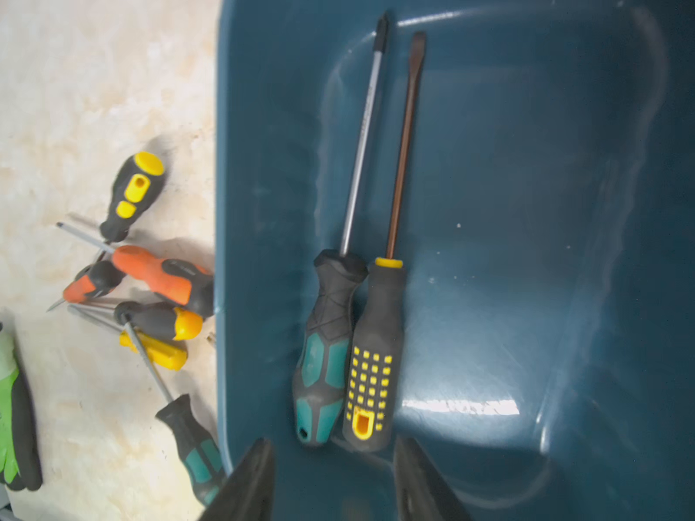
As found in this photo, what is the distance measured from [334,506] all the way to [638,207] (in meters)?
0.183

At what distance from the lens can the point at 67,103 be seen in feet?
0.806

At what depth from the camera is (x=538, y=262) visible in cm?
13.3

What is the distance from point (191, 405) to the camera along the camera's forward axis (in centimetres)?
24.0

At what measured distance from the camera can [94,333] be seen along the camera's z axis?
28.0 cm

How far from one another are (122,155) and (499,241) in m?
0.276

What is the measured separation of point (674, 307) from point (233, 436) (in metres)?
0.172

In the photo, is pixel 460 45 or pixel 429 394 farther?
pixel 429 394

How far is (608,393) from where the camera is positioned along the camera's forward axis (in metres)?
0.115

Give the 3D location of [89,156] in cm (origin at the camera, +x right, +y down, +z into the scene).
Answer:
(-22.2, -8.3, 24.5)

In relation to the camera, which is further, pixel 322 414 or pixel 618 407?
pixel 322 414

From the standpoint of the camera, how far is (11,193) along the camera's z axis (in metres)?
0.298

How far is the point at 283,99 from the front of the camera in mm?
139

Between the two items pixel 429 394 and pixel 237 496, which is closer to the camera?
pixel 237 496

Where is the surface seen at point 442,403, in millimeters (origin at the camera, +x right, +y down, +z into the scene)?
(51, 72, 156)

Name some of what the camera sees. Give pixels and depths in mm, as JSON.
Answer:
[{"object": "yellow-dotted screwdriver", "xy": [371, 360], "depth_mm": 141}, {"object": "storage box", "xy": [511, 271], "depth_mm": 137}, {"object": "teal-grip screwdriver", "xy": [324, 360], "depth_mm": 148}]

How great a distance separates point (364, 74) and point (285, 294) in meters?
0.111

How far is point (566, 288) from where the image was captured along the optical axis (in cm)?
13.0
